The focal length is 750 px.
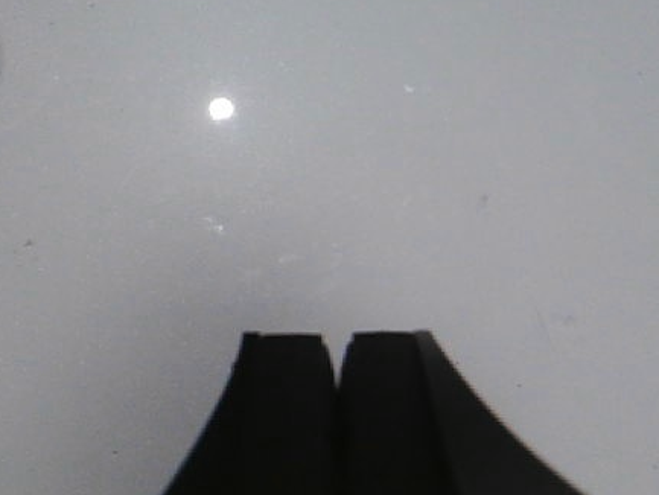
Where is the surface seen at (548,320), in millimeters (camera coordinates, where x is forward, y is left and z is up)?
(315, -91, -30)

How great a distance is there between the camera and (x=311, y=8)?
37.6cm

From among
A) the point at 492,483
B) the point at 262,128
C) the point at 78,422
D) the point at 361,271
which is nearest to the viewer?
the point at 492,483

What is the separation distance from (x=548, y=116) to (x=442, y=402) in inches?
11.17

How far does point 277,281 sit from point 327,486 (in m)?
0.24

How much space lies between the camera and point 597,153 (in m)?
0.34

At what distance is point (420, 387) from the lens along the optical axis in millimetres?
102

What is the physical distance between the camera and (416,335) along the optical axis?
11.8 centimetres

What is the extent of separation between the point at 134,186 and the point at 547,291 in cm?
18.6

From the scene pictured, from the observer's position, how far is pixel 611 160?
0.34m

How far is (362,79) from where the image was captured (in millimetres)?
359

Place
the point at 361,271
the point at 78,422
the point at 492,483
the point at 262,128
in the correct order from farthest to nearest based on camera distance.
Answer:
1. the point at 262,128
2. the point at 361,271
3. the point at 78,422
4. the point at 492,483

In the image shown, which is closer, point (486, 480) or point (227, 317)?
point (486, 480)

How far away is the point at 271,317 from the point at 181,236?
5.4cm

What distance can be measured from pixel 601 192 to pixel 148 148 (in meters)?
0.21

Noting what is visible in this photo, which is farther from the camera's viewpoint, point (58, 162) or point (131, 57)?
point (131, 57)

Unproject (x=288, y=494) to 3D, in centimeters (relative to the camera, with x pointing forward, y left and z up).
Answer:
(8.1, 0.4, -2.6)

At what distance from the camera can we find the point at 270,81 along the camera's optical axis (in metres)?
0.36

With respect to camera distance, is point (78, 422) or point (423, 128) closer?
point (78, 422)

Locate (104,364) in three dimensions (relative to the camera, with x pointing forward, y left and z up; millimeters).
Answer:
(307, 91, -47)

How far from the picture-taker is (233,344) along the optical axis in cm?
31.1

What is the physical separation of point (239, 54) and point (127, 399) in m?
0.17

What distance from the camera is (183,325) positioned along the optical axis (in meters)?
0.31
